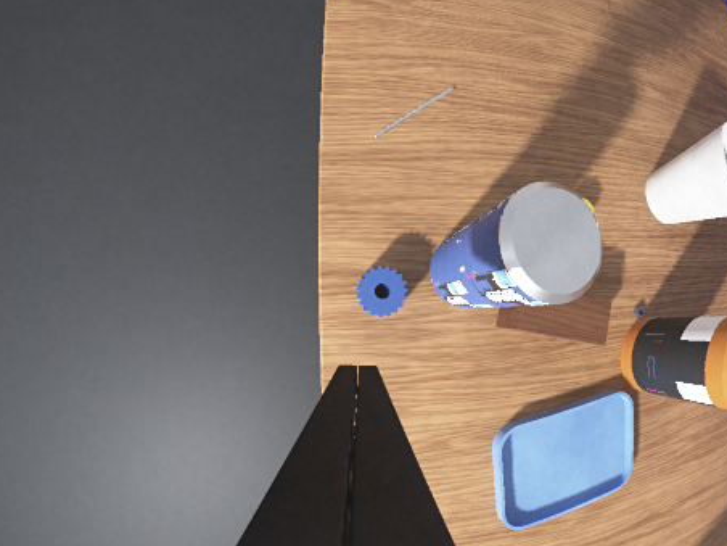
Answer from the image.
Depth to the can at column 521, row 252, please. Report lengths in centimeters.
approx. 14.3 cm
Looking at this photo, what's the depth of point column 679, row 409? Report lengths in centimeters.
approx. 27.8 cm
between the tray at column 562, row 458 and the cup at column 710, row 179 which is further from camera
the tray
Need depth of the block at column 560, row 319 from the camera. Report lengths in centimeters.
approx. 24.2 cm
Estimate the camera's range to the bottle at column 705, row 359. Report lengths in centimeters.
approx. 18.3 cm
